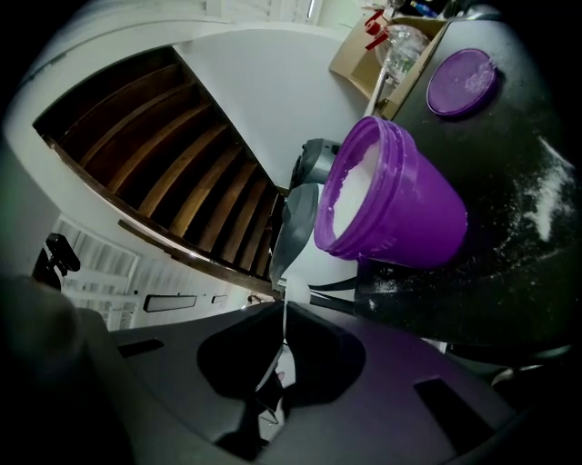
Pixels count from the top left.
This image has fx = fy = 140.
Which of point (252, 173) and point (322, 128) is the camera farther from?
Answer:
Point (252, 173)
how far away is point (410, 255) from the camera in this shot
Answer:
11.0 cm
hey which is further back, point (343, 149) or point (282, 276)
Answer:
Point (282, 276)
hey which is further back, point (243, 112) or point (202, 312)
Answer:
Point (202, 312)
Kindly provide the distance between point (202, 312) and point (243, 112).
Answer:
385.1 cm
